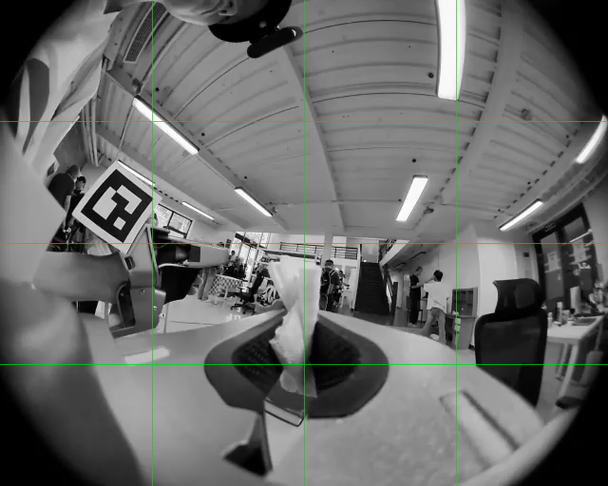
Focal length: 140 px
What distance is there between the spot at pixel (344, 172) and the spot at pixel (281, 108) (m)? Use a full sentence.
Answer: In the real scene, the spot at pixel (344, 172) and the spot at pixel (281, 108) are separated by 1.30m, point to point.
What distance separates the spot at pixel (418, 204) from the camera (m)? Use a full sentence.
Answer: Along the camera's viewing axis, the spot at pixel (418, 204) is 2.33m out.
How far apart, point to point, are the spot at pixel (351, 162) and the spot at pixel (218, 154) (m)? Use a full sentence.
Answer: The actual distance between the spot at pixel (351, 162) and the spot at pixel (218, 154) is close to 2.21m.
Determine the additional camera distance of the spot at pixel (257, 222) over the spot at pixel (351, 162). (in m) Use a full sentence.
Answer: Along the viewing axis, the spot at pixel (257, 222) lies beyond the spot at pixel (351, 162) by 2.85m.
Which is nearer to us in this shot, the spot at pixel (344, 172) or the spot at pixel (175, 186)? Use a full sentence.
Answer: Comparing the spot at pixel (344, 172) and the spot at pixel (175, 186), the smaller distance from the camera belongs to the spot at pixel (344, 172).
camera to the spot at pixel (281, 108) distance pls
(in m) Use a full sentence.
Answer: The spot at pixel (281, 108) has a depth from the camera of 1.29m.
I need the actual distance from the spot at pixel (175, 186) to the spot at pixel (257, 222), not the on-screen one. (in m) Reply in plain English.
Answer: Straight-line distance, the spot at pixel (175, 186) to the spot at pixel (257, 222): 2.76m.
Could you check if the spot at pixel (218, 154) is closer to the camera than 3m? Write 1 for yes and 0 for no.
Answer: 1
